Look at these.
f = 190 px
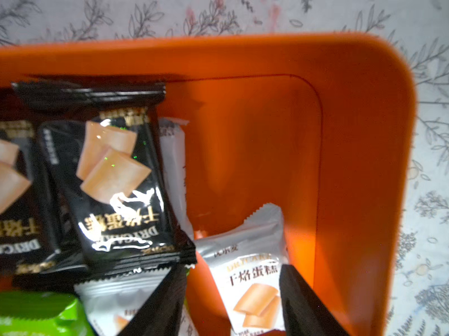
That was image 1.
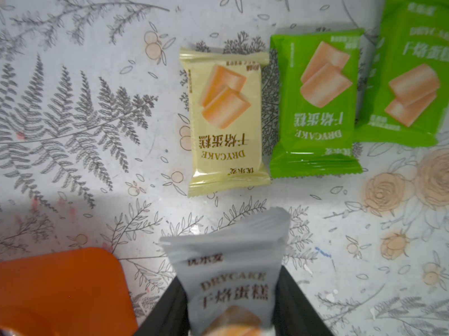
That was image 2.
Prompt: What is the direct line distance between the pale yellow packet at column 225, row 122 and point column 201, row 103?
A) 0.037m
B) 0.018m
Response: B

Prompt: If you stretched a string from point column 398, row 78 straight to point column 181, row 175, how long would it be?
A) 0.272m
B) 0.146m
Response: B

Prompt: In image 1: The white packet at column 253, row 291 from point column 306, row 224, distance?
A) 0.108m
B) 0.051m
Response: B

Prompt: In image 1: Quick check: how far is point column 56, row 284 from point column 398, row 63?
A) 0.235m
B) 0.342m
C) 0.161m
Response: C

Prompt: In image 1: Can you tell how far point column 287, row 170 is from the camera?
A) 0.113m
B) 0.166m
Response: A

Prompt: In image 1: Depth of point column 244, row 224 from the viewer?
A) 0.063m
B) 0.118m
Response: B

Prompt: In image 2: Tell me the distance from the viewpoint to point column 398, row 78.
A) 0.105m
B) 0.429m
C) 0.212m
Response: A

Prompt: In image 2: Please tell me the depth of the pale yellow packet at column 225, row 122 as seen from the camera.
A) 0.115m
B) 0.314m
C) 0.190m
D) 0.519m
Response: A

